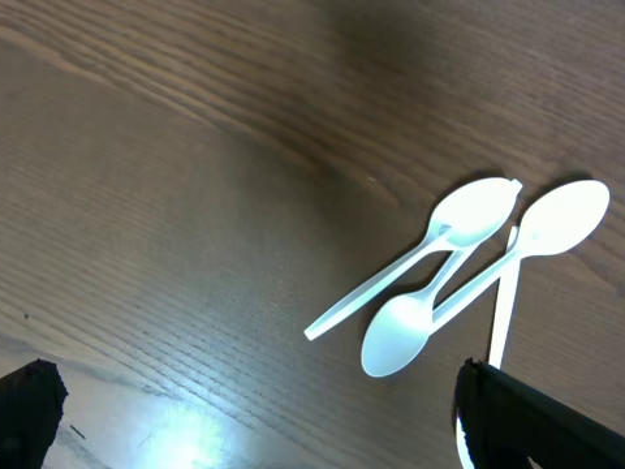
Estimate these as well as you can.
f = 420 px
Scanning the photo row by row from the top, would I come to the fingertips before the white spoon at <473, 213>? no
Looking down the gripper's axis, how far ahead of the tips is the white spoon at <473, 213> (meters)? about 0.195 meters
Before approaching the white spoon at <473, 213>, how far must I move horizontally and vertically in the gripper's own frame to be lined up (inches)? 5.9 inches right and 1.6 inches down
